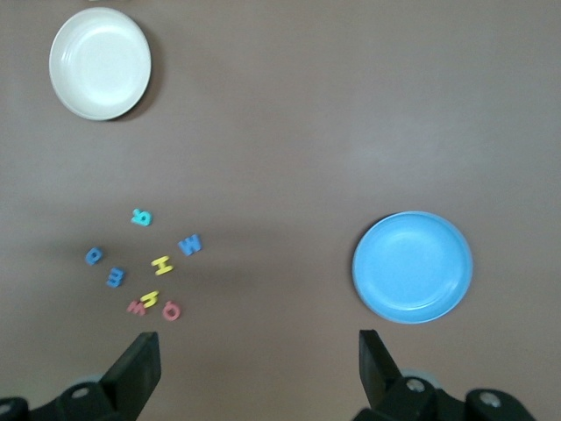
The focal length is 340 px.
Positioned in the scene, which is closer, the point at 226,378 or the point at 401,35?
the point at 401,35

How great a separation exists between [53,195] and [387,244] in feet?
2.165

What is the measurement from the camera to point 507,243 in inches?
23.01

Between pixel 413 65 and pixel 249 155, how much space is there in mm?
325

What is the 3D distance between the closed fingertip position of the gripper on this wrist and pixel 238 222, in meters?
0.481

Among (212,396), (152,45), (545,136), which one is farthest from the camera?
(212,396)

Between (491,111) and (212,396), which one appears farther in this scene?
(212,396)

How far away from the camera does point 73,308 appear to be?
69.6cm

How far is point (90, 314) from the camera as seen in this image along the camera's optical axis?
69.2 centimetres

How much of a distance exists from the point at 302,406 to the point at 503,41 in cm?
74.4

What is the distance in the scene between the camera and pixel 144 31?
629mm

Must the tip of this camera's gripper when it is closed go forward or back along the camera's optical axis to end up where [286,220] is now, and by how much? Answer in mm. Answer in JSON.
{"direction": "forward", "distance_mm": 463}

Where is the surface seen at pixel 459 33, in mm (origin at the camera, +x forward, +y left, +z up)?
(566, -298, 300)

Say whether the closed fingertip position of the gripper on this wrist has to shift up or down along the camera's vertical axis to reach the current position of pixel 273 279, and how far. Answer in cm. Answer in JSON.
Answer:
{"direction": "down", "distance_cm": 6.7}

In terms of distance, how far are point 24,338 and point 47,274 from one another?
15.3cm

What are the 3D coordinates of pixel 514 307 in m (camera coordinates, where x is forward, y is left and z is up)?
(0.592, -0.408, -0.168)

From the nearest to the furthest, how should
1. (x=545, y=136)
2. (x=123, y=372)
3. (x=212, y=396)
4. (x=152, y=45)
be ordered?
1. (x=123, y=372)
2. (x=545, y=136)
3. (x=152, y=45)
4. (x=212, y=396)

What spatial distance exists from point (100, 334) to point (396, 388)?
0.744 meters

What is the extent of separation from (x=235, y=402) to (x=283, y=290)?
0.252m

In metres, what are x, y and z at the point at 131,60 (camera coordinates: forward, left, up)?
(0.622, 0.278, 0.280)

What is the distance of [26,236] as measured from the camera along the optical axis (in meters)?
0.694

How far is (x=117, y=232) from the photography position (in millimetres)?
669

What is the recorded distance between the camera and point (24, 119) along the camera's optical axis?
26.49 inches

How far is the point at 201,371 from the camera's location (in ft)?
2.210

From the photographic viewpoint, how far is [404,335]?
0.619 m

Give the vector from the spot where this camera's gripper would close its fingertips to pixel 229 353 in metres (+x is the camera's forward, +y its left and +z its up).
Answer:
(0.499, 0.094, -0.219)

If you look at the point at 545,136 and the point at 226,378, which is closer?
the point at 545,136
